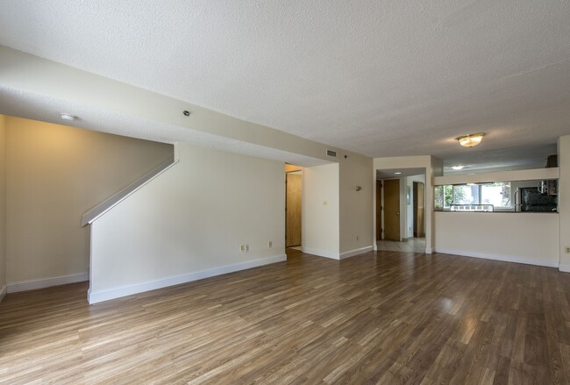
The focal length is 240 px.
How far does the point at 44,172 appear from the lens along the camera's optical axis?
3.74 meters

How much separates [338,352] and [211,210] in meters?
3.06

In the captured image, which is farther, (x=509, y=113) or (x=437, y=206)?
(x=437, y=206)

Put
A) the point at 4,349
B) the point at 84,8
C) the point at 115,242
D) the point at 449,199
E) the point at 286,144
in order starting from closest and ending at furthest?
the point at 84,8 < the point at 4,349 < the point at 115,242 < the point at 286,144 < the point at 449,199

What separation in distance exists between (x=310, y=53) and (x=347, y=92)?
0.88 metres

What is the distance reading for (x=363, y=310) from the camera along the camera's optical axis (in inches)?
114

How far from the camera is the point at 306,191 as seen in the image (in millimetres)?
6367

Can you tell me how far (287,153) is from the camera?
4.52 meters

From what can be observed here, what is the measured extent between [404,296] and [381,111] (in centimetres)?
263

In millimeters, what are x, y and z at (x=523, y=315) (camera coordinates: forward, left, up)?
(2748, -2794, -1435)

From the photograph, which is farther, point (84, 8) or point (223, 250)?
point (223, 250)

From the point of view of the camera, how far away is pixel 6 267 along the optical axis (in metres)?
3.43

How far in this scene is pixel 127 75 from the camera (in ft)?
8.02

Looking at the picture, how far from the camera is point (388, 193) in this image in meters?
8.65

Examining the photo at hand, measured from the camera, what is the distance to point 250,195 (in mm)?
4883

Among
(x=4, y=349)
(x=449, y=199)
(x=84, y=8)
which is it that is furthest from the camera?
(x=449, y=199)

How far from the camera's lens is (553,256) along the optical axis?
4.93 m

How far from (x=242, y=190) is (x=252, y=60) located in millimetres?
2906

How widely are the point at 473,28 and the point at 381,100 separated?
124 centimetres

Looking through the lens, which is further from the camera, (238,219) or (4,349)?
(238,219)

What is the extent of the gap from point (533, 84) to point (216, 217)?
4.63 m

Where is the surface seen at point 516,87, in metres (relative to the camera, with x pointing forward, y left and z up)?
(2.58, -2.55, 1.16)

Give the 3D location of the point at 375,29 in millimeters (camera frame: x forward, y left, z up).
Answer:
(1748, -675, 1213)
